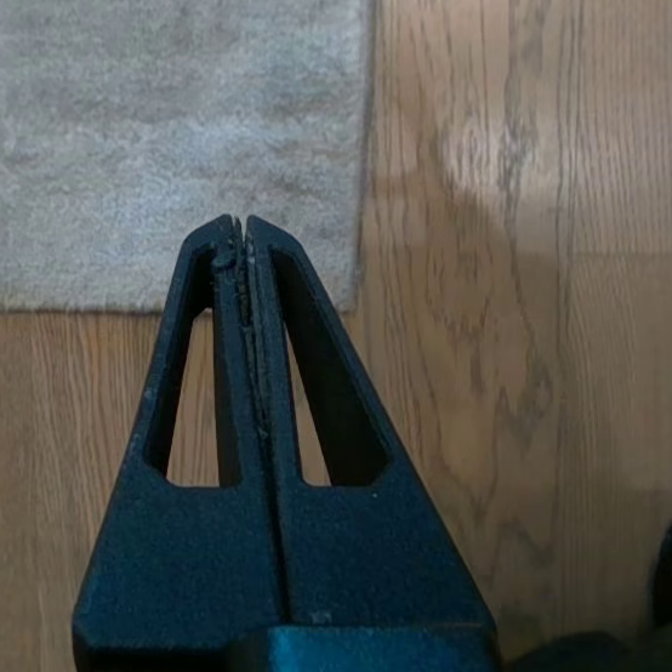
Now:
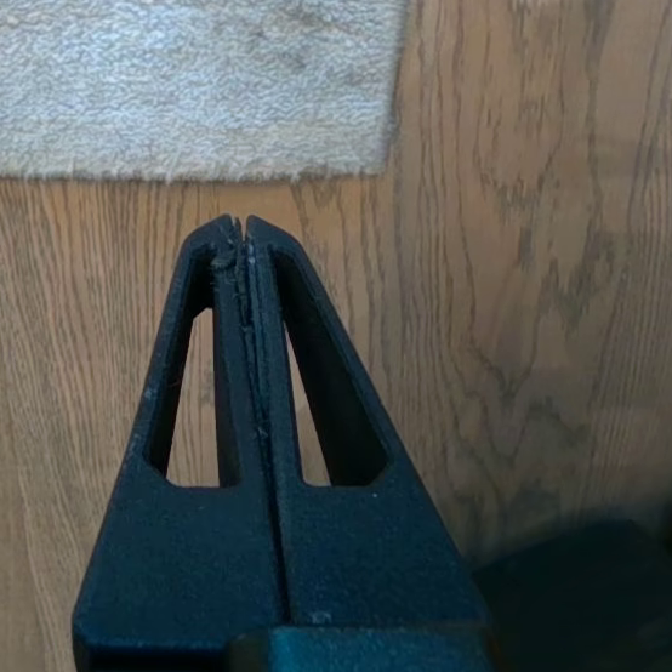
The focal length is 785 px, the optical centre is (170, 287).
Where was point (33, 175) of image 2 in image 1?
[73, 307]
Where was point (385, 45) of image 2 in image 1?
[348, 209]
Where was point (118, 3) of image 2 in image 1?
[146, 176]
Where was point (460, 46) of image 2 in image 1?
[406, 212]
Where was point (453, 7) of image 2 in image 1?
[398, 184]
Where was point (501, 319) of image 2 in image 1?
[464, 440]
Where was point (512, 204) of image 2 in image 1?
[461, 338]
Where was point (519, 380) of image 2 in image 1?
[487, 498]
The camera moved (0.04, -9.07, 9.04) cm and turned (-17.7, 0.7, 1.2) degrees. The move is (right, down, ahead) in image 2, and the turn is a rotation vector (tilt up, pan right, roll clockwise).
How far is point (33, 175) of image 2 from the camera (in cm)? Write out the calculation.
Match in image 1: (73, 307)
Lens distortion: small
Without the rotation = (73, 307) rotated by (17.7, -0.7, -1.2) degrees = (57, 60)
Parallax in y = 60 − 175 = -115 px
Pixels from centre = 60 − 287 = -227 px
Depth = (focal length × move down − pixels from centre × move ahead) / parallax = (785 × (-9.07) − (-227) × 9.04) / (-115) = (-7119.95 − (-2052.08)) / (-115) = -5067.87 / (-115) = 44.1 cm
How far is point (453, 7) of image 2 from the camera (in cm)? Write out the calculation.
Match in image 1: (398, 184)
Lens distortion: small
Without the rotation = (398, 184) rotated by (17.7, -0.7, -1.2) degrees = (404, -86)
Parallax in y = -86 − 7 = -93 px
Pixels from centre = -86 − 287 = -373 px
Depth = (focal length × move down − pixels from centre × move ahead) / parallax = (785 × (-9.07) − (-373) × 9.04) / (-93) = (-7119.95 − (-3371.92)) / (-93) = -3748.03 / (-93) = 40.3 cm
